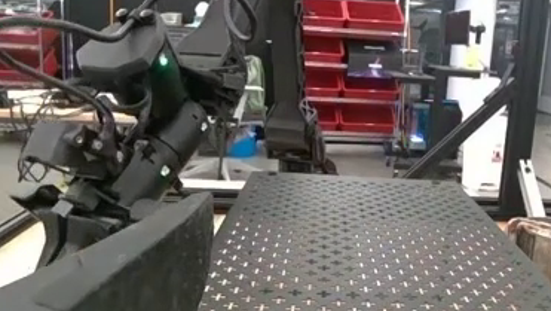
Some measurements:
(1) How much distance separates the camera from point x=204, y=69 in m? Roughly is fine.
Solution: 0.4 m
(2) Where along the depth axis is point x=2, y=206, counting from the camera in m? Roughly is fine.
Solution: 3.2 m
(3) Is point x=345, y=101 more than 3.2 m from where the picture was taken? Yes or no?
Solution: yes
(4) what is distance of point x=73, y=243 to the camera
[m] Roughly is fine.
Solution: 0.4 m
